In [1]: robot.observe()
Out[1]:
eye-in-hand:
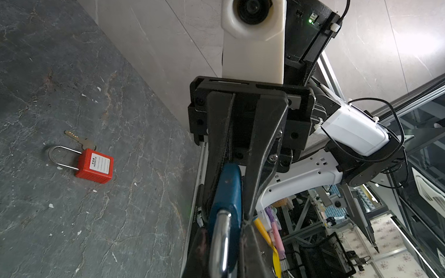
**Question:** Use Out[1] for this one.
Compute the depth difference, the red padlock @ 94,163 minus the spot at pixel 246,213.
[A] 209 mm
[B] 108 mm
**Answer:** A

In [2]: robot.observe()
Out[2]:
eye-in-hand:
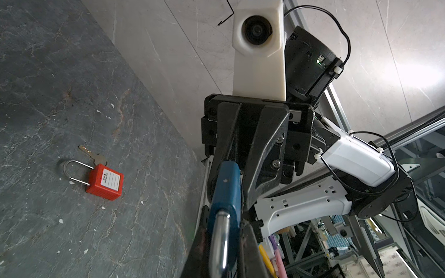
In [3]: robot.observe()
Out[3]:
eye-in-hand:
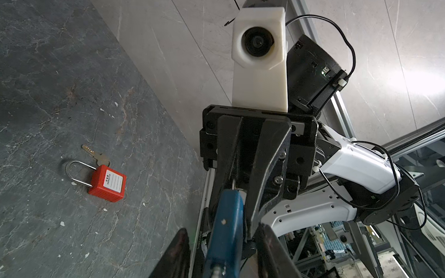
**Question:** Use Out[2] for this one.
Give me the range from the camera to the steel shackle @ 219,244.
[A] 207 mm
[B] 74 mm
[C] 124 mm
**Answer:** B

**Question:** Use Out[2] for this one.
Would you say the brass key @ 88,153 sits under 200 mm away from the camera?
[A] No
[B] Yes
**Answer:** A

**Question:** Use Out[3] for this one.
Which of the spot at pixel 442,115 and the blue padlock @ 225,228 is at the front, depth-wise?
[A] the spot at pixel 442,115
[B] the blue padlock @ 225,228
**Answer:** B

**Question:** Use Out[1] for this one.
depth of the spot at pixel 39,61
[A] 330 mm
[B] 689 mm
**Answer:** A

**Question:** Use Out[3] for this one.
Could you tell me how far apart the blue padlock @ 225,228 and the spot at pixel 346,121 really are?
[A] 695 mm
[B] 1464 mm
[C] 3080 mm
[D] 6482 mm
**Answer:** A

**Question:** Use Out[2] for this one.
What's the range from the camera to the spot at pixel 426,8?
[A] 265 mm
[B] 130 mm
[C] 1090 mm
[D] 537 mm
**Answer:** D

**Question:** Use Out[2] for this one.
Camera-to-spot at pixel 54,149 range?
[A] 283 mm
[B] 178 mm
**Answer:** A

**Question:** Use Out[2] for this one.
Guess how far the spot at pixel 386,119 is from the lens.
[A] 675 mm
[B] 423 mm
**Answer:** A

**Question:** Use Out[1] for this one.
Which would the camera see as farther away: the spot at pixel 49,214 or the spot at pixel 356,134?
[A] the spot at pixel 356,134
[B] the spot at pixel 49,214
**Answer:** A

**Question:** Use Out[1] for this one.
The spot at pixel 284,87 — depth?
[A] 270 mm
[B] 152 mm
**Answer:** B

